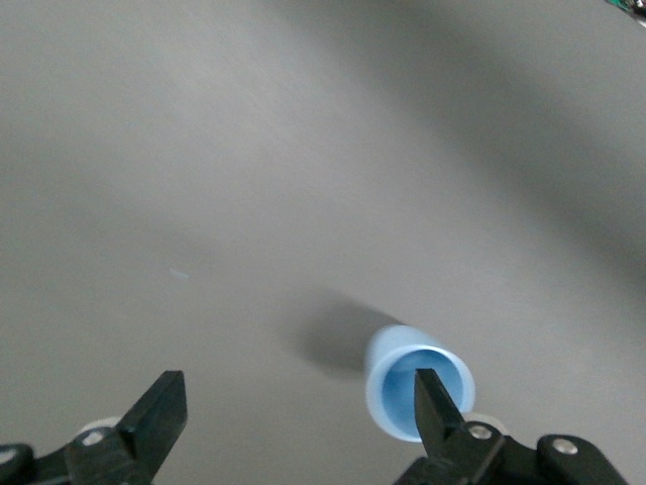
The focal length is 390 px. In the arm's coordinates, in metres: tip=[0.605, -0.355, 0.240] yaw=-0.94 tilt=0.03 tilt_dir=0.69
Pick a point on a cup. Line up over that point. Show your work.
Cup: pixel (400, 349)
Where the gripper would land: (317, 293)
Gap right in the picture ≈ 0.074 m
Gap up in the picture ≈ -0.039 m
Picture right, in the arm's axes = (cos(yaw), sin(yaw)) = (cos(-0.94), sin(-0.94)) = (0.590, -0.808)
Picture up, in the arm's axes = (-sin(yaw), cos(yaw)) = (0.808, 0.590)
Move = gap right × picture right + gap up × picture up = 0.074 × (0.590, -0.808) + (-0.039) × (0.808, 0.590) = (0.012, -0.083) m
New position = tip + move = (0.605, -0.355) + (0.012, -0.083) = (0.617, -0.438) m
Length of the move = √(0.012² + (-0.083)²) = 0.084 m
Lined up to begin with (within 0.02 m)? 0.084 ≥ 0.02, so no
